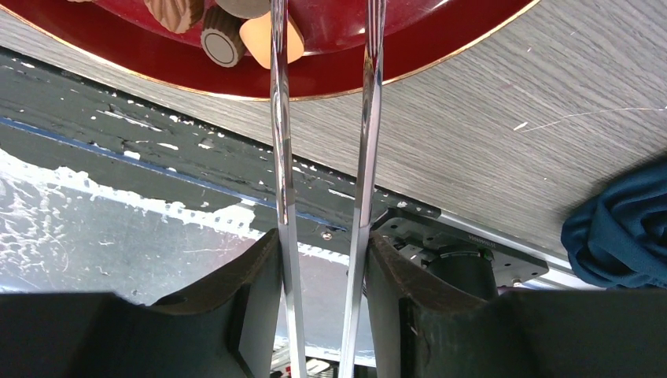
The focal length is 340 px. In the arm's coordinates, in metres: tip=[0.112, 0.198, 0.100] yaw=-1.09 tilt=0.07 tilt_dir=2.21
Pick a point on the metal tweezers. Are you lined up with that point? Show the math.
Metal tweezers: at (371, 98)
Spot straight below the gripper: (333, 103)
Error right in the picture ≈ 0.016 m
Error up in the picture ≈ 0.061 m
Picture right, in the arm's axes = (cos(yaw), sin(yaw)) = (cos(-1.09), sin(-1.09)) = (0.462, -0.887)
Picture up, in the arm's axes = (-sin(yaw), cos(yaw)) = (0.887, 0.462)
Move = error right × picture right + error up × picture up = 0.016 × (0.462, -0.887) + 0.061 × (0.887, 0.462) = (0.061, 0.014) m
Target = tip + move = (0.112, 0.198) + (0.061, 0.014) = (0.173, 0.212) m
Distance to move = √(0.061² + 0.014²) = 0.063 m
Lined up (within 0.02 m)? 0.063 ≥ 0.02, so no
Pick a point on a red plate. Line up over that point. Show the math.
Red plate: at (109, 27)
Spot straight below the gripper: (333, 103)
Error right in the picture ≈ -0.109 m
Error up in the picture ≈ 0.050 m
Picture right, in the arm's axes = (cos(yaw), sin(yaw)) = (cos(-1.09), sin(-1.09)) = (0.462, -0.887)
Picture up, in the arm's axes = (-sin(yaw), cos(yaw)) = (0.887, 0.462)
Move = error right × picture right + error up × picture up = -0.109 × (0.462, -0.887) + 0.050 × (0.887, 0.462) = (-0.006, 0.120) m
Target = tip + move = (0.112, 0.198) + (-0.006, 0.120) = (0.106, 0.318) m
Distance to move = √((-0.006)² + 0.120²) = 0.120 m
Lined up before moving (within 0.02 m)? 0.120 ≥ 0.02, so no
